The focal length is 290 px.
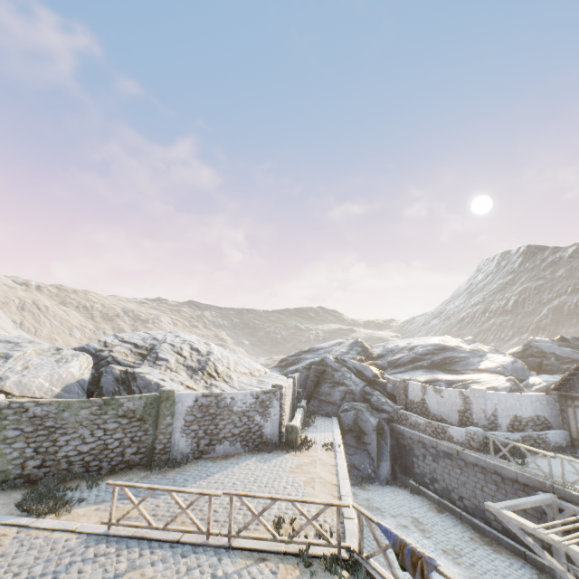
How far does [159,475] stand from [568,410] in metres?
21.6

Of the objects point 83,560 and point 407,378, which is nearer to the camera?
point 83,560

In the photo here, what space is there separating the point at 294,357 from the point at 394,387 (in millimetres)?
14582

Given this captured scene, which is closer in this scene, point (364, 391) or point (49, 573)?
point (49, 573)

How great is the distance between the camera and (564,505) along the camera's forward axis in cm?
1078

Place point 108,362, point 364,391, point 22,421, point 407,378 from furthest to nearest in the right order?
point 364,391 > point 407,378 > point 108,362 > point 22,421

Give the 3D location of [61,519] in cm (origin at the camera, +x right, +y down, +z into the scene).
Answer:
(-685, 693, 872)

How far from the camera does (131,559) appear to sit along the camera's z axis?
7141mm

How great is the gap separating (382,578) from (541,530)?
6537 mm

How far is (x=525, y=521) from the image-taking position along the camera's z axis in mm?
9633

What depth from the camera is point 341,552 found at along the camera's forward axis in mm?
7465

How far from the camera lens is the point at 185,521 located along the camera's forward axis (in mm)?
8734

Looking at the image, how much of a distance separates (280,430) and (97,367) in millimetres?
12425

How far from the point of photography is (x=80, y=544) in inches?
301

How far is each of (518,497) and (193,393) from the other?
51.2 ft

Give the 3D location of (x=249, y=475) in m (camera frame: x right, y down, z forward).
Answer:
(-1.67, 7.73, 12.04)

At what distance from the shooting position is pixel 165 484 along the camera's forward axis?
36.4 feet

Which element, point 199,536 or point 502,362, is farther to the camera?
point 502,362

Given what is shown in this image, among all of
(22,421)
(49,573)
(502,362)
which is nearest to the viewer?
(49,573)

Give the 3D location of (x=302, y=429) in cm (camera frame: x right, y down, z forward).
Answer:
(87, 929, 1923)

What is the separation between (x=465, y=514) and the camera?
14.8 m

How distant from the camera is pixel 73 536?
795 centimetres

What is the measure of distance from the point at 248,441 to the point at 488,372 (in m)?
24.2
